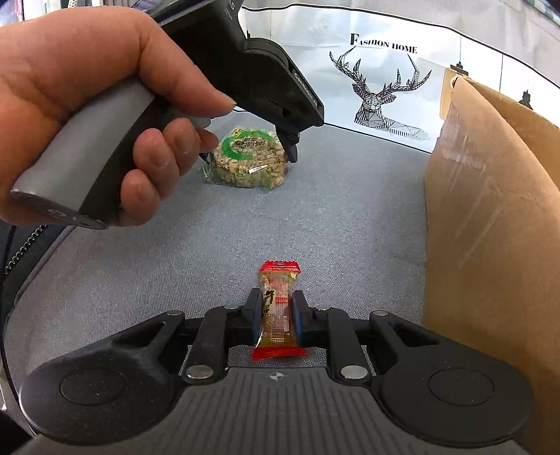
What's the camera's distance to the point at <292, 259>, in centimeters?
19.5

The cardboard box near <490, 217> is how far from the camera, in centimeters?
9.7

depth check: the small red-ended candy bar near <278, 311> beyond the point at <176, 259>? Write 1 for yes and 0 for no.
0

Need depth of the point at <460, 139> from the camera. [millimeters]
160

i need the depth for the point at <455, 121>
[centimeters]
17.6

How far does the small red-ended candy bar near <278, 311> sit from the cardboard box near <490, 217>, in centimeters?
12.0

